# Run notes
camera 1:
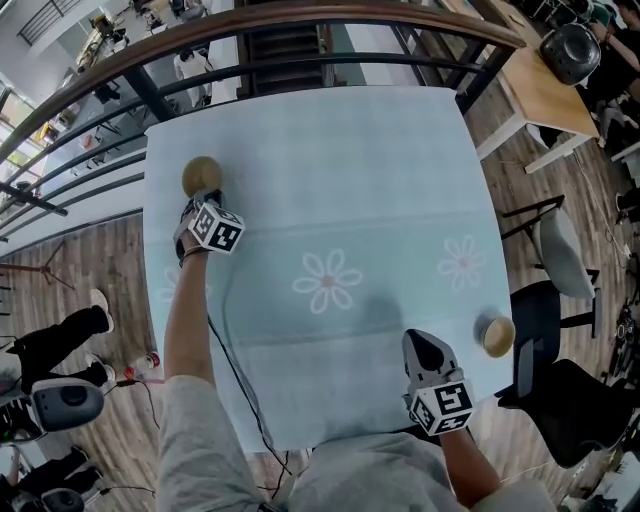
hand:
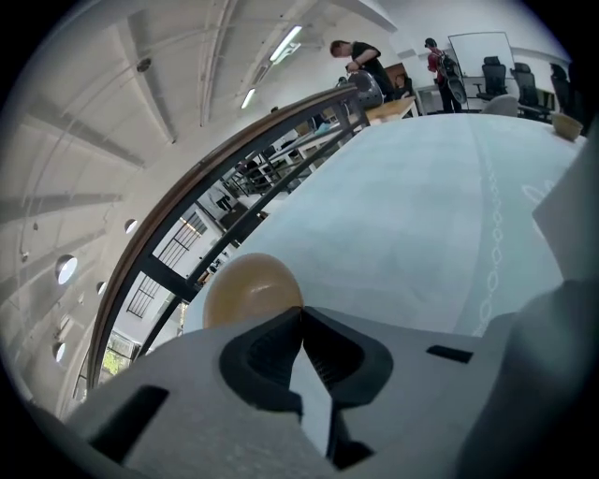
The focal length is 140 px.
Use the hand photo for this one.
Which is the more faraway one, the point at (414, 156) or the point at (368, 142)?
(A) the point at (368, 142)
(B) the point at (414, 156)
(A)

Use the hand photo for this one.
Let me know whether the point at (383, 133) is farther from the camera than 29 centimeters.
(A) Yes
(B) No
(A)

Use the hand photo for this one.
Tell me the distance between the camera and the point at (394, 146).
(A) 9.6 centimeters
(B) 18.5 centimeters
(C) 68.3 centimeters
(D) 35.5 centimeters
(D)

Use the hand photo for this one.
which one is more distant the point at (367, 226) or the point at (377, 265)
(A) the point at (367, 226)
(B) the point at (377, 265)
(A)

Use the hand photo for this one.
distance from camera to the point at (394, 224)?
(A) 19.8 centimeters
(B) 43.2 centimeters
(A)

